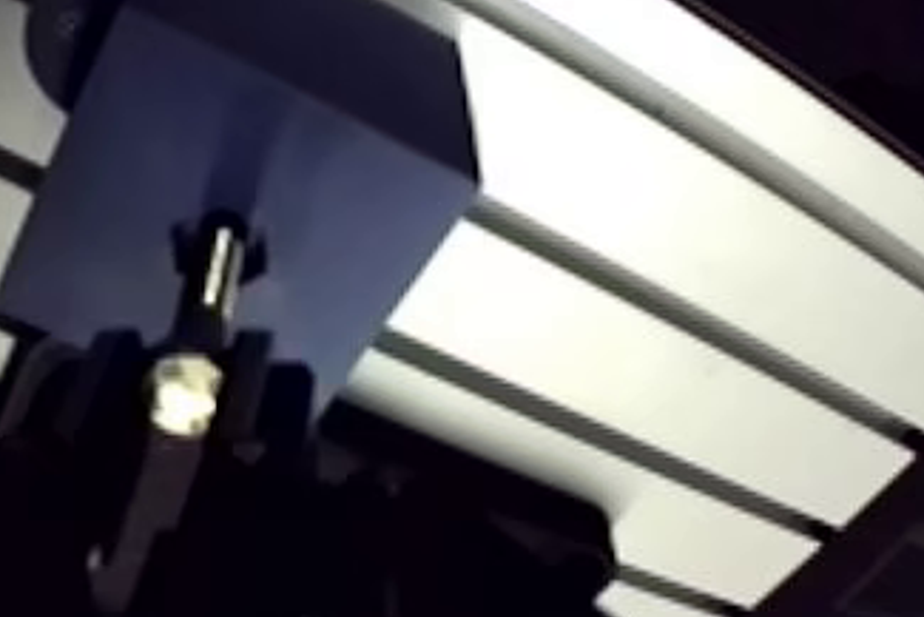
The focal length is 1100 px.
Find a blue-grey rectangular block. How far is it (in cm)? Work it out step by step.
Location: (268, 103)
Edges: (77, 98), (420, 269)
Size in pixels = sqrt((420 - 77)**2 + (269 - 98)**2) = 383 px
Real size ~ 7.4 cm
Distance = focal length * real size / size in pixels = 1100 * 7.4 / 383 = 21.3 cm
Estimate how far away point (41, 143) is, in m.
0.276
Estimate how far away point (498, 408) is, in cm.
32.6
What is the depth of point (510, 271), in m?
0.298
